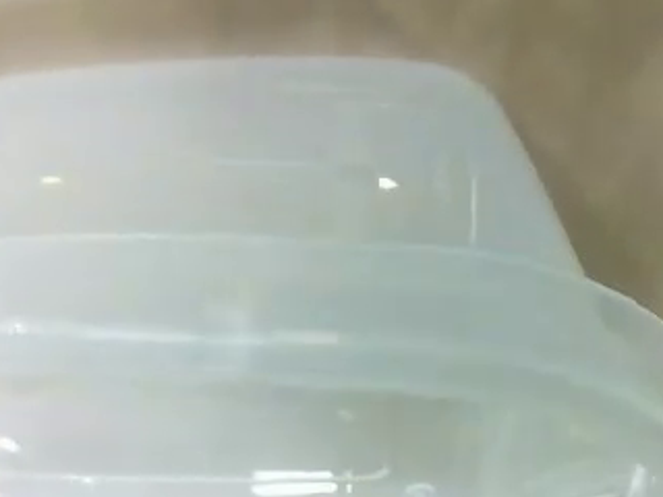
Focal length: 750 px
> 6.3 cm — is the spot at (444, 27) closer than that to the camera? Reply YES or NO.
NO
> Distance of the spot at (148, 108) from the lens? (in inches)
About 6.0 in.
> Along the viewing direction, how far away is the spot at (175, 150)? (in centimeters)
Its depth is about 15.8 cm.
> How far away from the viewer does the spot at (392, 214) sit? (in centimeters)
16.4 cm from the camera.
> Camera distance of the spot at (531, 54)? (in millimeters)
I'd say 139 mm.
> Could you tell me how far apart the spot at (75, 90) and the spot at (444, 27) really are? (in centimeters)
Roughly 7.6 cm.
